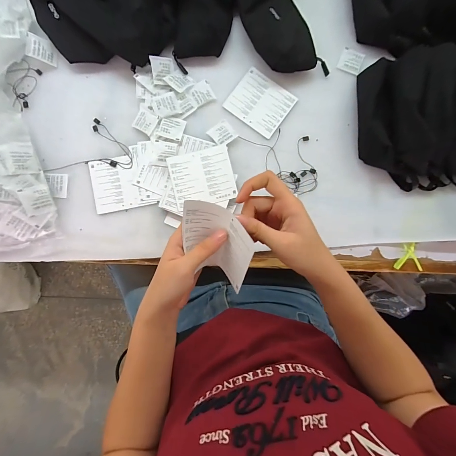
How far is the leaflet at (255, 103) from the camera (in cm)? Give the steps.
Edge pixels: (236, 86), (283, 120)
Physical size ≈ 10.1 cm
Size in pixels = √((283 - 236)² + (120 - 86)²) = 58 px
Focal length ≈ 250 px
Distance from the camera = focal length × physical size / size in pixels = 250 × 10.1 / 58 = 43.5 cm
